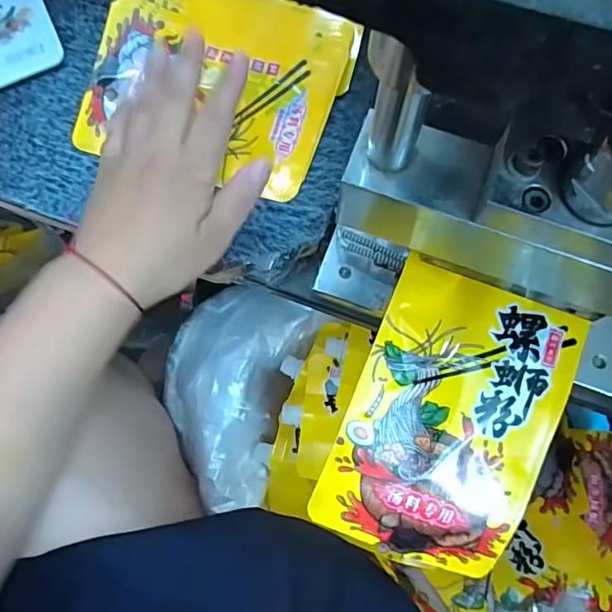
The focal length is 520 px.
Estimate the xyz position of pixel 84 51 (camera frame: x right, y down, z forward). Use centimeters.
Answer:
(-17.6, -20.2, 41.5)

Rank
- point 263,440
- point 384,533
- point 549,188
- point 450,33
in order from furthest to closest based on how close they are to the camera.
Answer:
point 263,440
point 384,533
point 549,188
point 450,33

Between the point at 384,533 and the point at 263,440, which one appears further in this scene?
the point at 263,440

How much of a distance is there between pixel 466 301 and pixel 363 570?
0.24 meters

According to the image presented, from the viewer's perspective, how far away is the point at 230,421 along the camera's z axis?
0.50 metres

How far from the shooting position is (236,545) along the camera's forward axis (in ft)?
1.30

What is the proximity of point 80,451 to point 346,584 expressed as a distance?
0.23 meters

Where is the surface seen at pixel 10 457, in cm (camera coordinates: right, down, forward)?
(-17.0, 8.7, 30.1)

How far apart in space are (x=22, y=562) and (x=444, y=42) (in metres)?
0.40

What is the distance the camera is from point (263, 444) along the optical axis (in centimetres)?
51.7

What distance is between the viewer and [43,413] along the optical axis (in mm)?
309

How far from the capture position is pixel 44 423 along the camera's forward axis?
1.023 ft

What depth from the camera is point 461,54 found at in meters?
0.11

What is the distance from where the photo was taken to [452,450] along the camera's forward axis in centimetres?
29.5

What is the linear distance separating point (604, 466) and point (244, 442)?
1.060 feet

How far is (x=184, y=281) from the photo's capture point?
0.34 m

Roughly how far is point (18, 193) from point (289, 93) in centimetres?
21.3

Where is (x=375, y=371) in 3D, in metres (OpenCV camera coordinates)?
(0.041, 0.038, 0.304)

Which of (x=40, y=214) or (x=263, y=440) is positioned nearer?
(x=40, y=214)

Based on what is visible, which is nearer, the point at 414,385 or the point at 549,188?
the point at 549,188

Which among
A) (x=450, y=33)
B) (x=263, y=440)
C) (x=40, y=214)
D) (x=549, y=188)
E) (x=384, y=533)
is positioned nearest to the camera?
(x=450, y=33)

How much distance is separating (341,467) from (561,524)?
0.27 metres

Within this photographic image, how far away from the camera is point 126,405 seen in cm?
45.7
